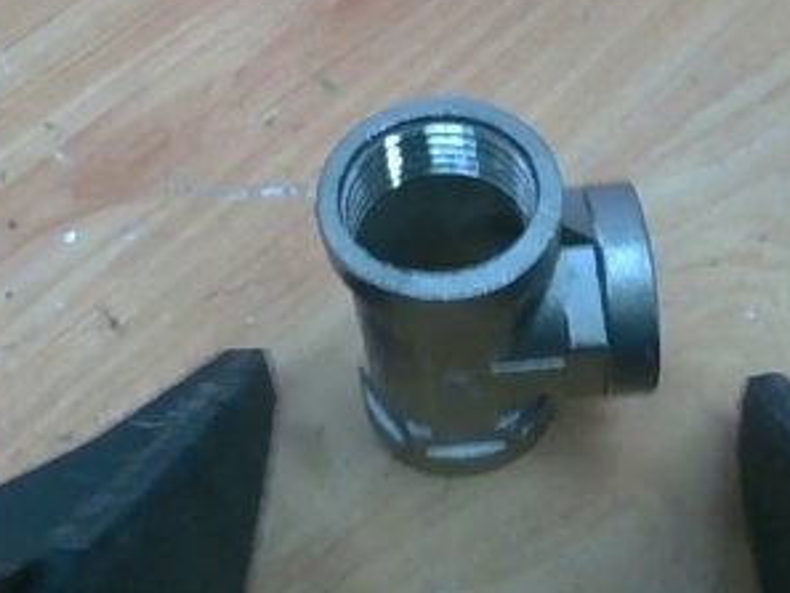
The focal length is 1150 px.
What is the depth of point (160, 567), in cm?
10.0
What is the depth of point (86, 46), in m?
0.19
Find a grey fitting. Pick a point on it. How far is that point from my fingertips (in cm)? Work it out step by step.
Where the fingertips would meet: at (509, 394), depth ≈ 14.9 cm
Grey fitting: at (538, 320), depth ≈ 12.5 cm
Forward = object depth - fingertip depth = 12.5 - 14.9 = -2.4 cm
Right of the fingertips ≈ 0.3 cm
Down from the fingertips ≈ -1.1 cm
Straight-line distance = sqrt(forward^2 + right^2 + down^2) = sqrt((-2.4)^2 + 0.3^2 + (-1.1)^2) = 2.7 cm
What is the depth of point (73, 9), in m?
0.20
